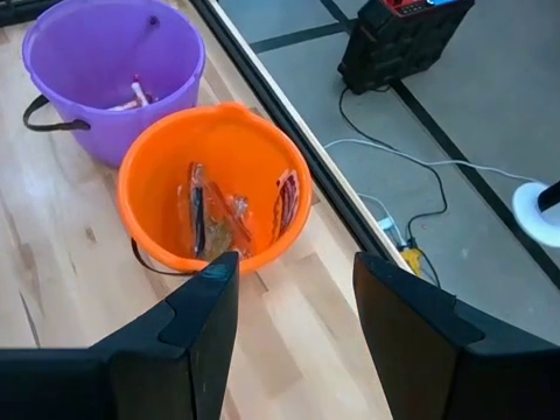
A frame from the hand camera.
Operator: Quick one: depth of the orange bucket at (149, 181)?
Robot: 0.36 meters
Operator: Check which of point (415, 204) and point (111, 235) is farther from the camera.
Robot: Point (415, 204)
Operator: Can you tell me whether point (337, 68) or point (513, 41) is closer to the camera?
Robot: Point (337, 68)
Operator: Estimate depth: point (219, 151).
Robot: 0.40 meters
